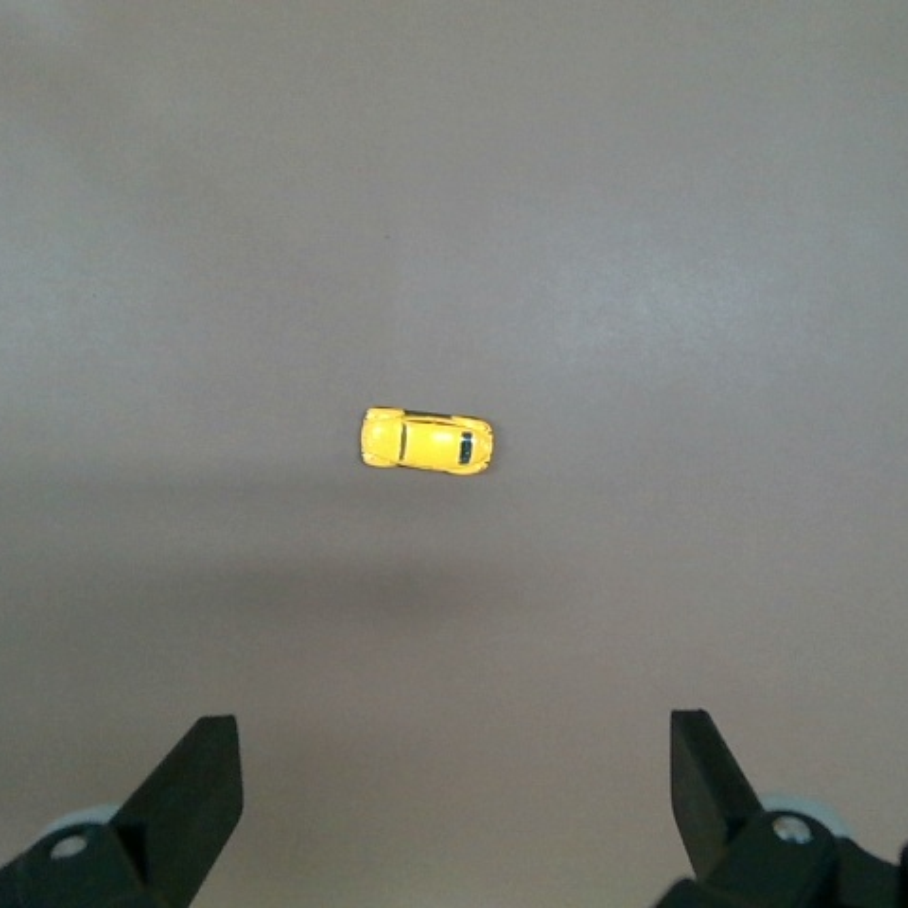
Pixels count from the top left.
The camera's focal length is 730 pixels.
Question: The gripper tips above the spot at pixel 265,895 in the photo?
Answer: yes

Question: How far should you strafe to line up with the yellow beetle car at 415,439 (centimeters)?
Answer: 5.5 left

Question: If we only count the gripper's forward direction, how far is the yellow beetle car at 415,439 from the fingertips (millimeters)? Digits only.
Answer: 410

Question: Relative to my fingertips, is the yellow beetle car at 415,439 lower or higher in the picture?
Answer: higher

